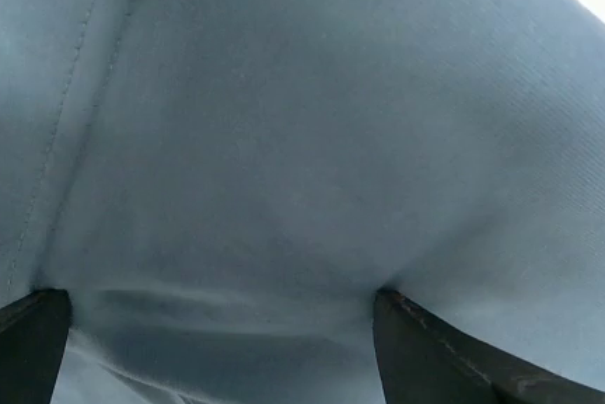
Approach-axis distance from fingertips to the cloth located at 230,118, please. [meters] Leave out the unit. 0.010
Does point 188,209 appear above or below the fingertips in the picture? above
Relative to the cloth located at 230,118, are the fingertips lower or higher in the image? lower
